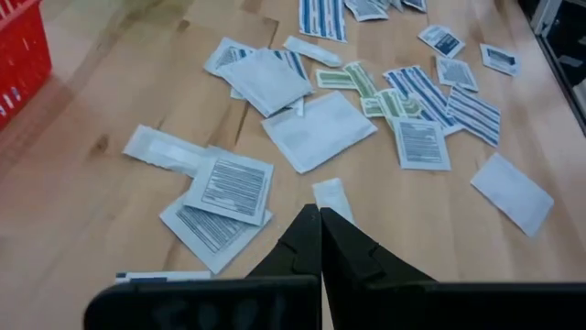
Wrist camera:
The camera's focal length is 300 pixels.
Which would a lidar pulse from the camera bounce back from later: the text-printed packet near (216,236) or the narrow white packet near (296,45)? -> the narrow white packet
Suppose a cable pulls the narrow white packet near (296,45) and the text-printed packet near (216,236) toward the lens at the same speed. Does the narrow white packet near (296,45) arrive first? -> no
